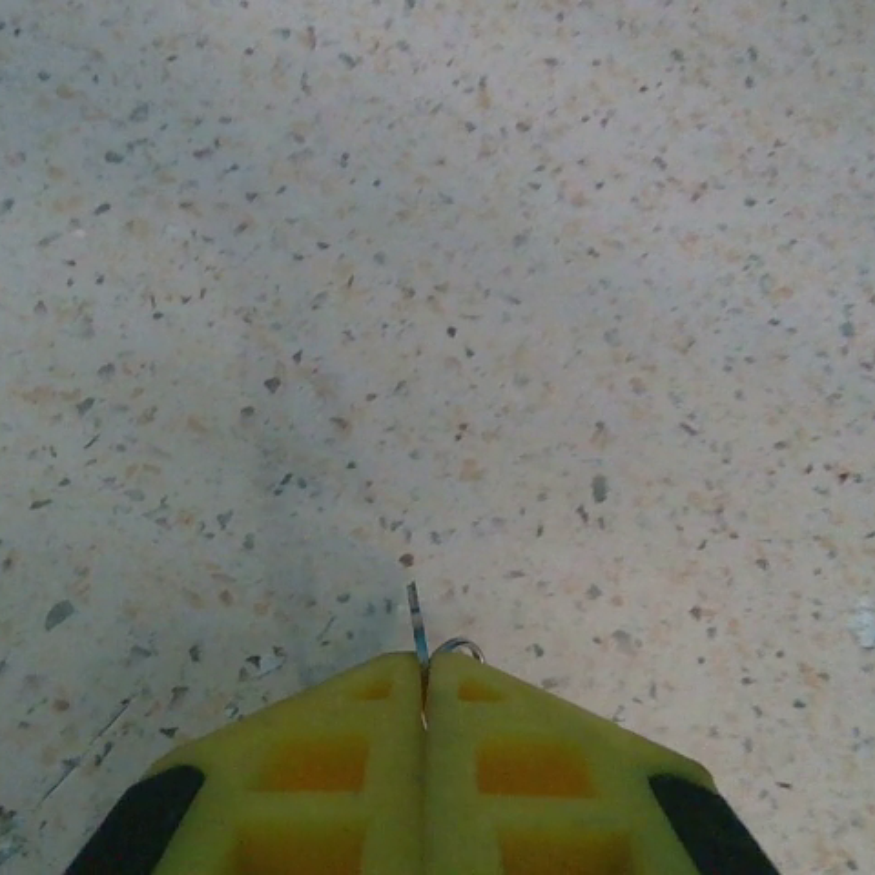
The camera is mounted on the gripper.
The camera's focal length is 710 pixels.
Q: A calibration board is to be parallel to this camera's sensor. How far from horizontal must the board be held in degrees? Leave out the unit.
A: 26
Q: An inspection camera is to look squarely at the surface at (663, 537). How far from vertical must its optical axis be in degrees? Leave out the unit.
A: 0
